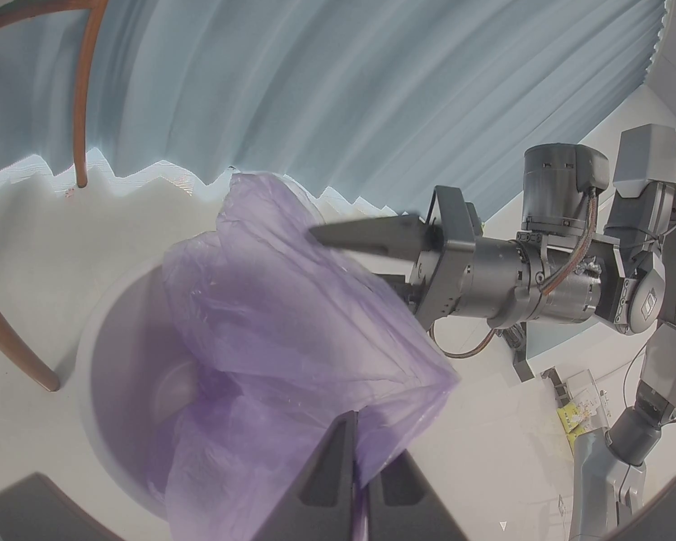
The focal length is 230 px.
**How far does the camera sit from the surface at x=560, y=379 (millimetres)? Return JSON.**
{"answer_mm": 1595}

**Which is nearer to the camera, would you say: the surface at x=512, y=352 or the surface at x=326, y=95? Return JSON.**
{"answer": "surface at x=326, y=95"}

**Please identify which of the surface at x=256, y=131 and the surface at x=291, y=165 is nearest the camera. Return JSON.**
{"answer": "surface at x=256, y=131"}

**I'm wondering how far the surface at x=251, y=132 is from the surface at x=560, y=379. Use millimetres. Return JSON.**
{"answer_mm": 3027}

**what depth is the surface at x=251, y=132 at
Use millimetres. Return JSON.**
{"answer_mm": 533}

